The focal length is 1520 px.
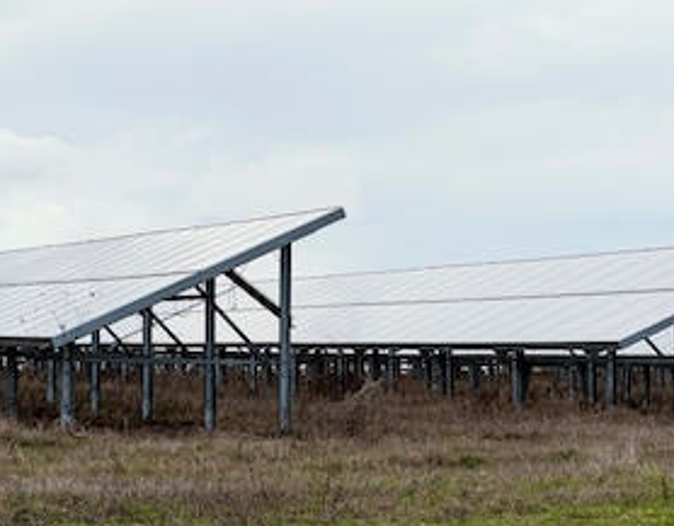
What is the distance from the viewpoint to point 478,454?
24005 millimetres

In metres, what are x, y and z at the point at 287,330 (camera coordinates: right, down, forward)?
(-0.96, 1.33, 30.29)

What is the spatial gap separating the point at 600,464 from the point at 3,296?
1929 centimetres

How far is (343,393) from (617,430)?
11.1 metres

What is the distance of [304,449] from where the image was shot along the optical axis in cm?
2541

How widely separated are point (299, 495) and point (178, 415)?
17.7 metres

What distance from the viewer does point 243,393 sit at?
48.4 m

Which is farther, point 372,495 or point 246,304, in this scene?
point 246,304

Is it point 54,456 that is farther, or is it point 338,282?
point 338,282

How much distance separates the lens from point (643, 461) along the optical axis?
2286cm

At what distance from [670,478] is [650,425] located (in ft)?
38.7

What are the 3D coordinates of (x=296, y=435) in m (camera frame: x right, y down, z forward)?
(-0.72, 3.18, 28.73)

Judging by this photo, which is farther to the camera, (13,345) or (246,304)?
(246,304)

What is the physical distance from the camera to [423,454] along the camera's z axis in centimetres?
2393

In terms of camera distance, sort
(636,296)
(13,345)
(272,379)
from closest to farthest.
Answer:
1. (13,345)
2. (636,296)
3. (272,379)

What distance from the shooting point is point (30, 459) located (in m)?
23.4

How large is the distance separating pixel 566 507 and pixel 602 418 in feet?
54.2

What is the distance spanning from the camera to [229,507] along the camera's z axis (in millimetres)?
17490

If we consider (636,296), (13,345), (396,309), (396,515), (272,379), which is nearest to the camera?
(396,515)

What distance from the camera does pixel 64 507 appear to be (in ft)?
56.6

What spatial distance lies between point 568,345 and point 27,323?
11.5 meters

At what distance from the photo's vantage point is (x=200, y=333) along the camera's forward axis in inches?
2032

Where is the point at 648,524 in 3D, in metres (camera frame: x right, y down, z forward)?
(3.35, 2.82, 16.35)
